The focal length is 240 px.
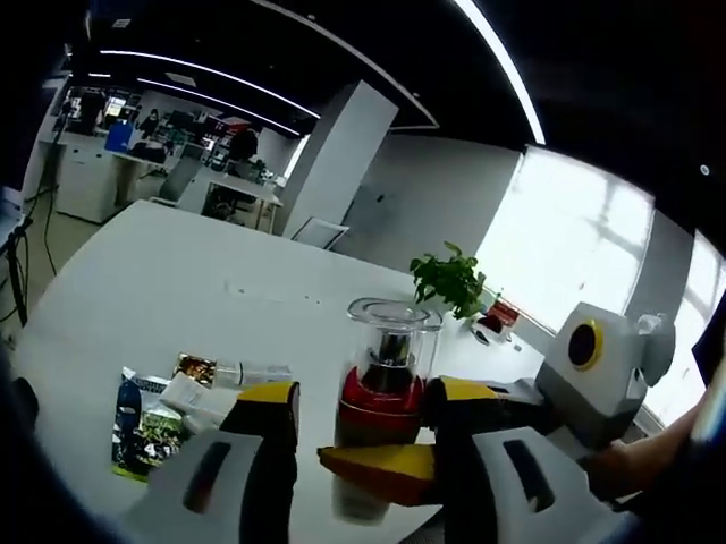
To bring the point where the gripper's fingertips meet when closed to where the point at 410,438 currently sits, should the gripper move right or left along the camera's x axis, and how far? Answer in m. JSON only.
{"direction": "right", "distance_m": 0.021}

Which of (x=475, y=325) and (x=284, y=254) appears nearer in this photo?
(x=284, y=254)

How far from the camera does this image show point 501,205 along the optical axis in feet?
7.75

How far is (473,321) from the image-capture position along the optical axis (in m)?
1.22

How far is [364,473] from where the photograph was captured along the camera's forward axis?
6.8cm

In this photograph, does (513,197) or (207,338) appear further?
(513,197)

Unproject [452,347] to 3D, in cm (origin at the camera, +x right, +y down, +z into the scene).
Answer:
(31.8, 29.0, 84.0)

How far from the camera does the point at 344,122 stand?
2.58m

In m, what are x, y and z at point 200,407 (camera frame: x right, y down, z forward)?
(-0.207, 0.168, 0.205)

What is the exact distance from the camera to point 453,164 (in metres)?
2.91

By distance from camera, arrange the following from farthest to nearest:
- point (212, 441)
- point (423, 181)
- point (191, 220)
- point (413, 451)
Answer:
point (423, 181), point (191, 220), point (413, 451), point (212, 441)

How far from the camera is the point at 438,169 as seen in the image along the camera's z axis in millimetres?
3065

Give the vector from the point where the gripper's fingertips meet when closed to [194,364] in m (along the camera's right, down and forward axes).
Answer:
(-0.266, 0.094, 0.153)

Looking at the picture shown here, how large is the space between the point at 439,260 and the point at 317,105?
4265mm

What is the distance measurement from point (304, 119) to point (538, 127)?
18.219ft

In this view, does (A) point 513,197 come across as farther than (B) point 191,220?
Yes

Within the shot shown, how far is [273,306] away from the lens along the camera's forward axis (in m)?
0.56

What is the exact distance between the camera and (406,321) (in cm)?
9.2

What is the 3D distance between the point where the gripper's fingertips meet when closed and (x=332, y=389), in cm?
32.7

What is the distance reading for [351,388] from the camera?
0.09 m

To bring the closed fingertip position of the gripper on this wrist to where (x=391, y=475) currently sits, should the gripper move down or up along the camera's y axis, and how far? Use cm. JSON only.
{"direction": "down", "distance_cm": 2.6}

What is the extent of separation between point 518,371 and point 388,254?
8.719 ft

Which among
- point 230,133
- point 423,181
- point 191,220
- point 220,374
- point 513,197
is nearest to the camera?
point 220,374

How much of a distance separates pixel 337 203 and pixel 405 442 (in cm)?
321.5

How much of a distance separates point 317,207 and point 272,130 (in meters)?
3.94

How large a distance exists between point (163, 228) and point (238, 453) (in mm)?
866

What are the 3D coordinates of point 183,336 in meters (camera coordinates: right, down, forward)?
(-0.321, 0.113, 0.313)
